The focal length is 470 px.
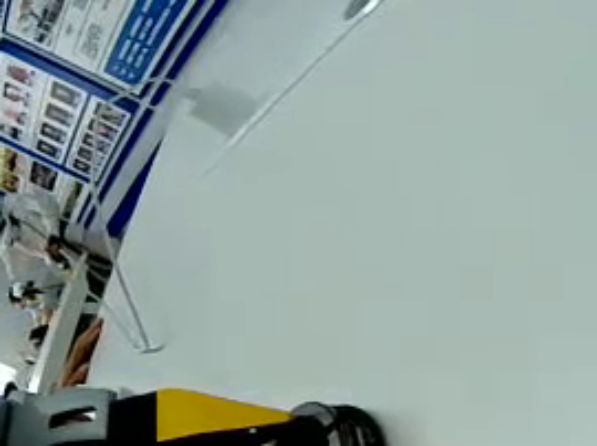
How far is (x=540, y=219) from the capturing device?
122 mm

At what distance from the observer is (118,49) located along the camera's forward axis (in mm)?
2385

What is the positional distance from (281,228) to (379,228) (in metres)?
0.09

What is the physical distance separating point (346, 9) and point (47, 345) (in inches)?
83.79

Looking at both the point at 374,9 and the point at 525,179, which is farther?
the point at 374,9

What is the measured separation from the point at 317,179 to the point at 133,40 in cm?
247.0

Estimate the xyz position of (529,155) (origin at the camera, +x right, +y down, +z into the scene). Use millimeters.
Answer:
(73, -22, 135)

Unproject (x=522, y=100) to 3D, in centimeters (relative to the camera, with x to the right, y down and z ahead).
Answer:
(7.8, -4.4, 14.7)

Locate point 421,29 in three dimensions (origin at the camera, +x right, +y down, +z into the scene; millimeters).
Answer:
(66, -105, 231)

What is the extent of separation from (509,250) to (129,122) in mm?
3068

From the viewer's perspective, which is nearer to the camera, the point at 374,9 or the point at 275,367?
the point at 275,367

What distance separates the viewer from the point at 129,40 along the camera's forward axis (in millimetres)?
2333

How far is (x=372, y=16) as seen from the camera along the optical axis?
30.1 centimetres

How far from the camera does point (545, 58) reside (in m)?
0.14

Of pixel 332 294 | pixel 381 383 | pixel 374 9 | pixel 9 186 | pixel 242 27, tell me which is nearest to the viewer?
pixel 381 383

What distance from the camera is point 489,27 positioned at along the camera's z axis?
0.591 ft

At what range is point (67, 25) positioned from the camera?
2239 mm

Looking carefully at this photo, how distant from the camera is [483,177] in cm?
14.9

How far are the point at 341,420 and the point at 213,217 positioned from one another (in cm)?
28.5

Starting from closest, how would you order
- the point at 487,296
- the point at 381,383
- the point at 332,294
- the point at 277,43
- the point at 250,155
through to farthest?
the point at 487,296 < the point at 381,383 < the point at 332,294 < the point at 250,155 < the point at 277,43

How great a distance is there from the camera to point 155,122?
9.414 ft

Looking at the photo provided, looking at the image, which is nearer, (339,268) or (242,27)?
(339,268)

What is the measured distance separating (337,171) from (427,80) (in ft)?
0.22
